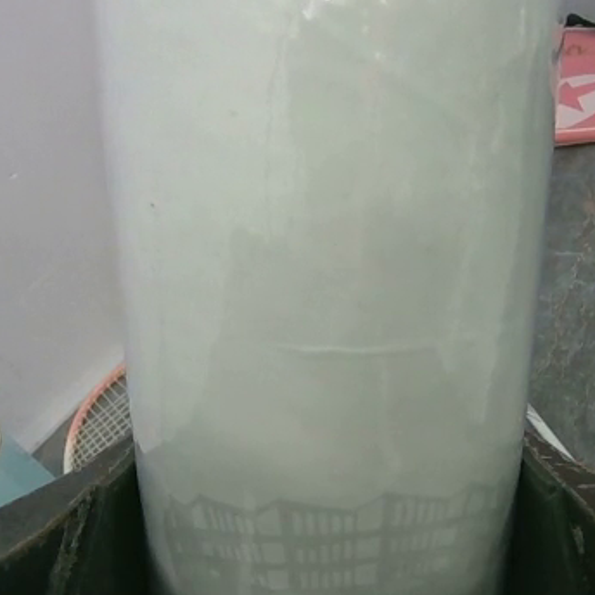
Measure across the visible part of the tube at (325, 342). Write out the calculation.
Actual size ≈ 5.6 cm
Opposite edges: (127, 342), (530, 342)
Size in the image = 530 - 127 = 403 px
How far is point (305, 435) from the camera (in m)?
0.09
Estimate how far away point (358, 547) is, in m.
0.09
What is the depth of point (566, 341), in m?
0.49
